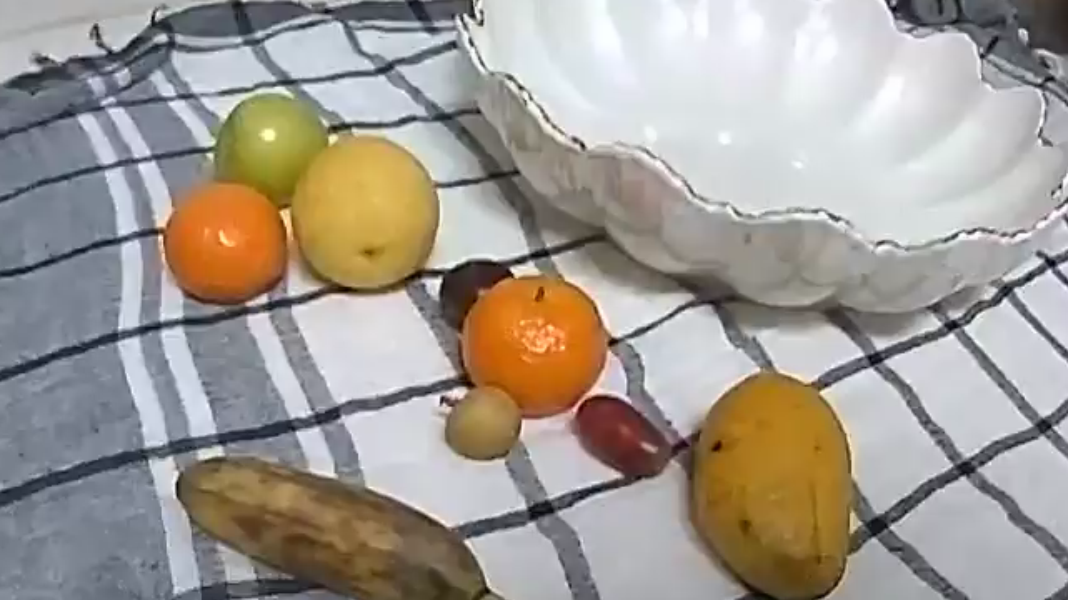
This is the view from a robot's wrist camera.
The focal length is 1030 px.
Ranked by vertical place in the image, with rank 1 nearest the top edge, which of the dark fruit at (622,439) or the green apple at (270,137) has the higher-numbered rank? The dark fruit
Scanning the image right to left, which of the green apple at (270,137) or the dark fruit at (622,439) would the arm reach last? The green apple
Moving the center of a region of interest from the dark fruit at (622,439) over to the green apple at (270,137), is the horizontal move to the right or left? Left
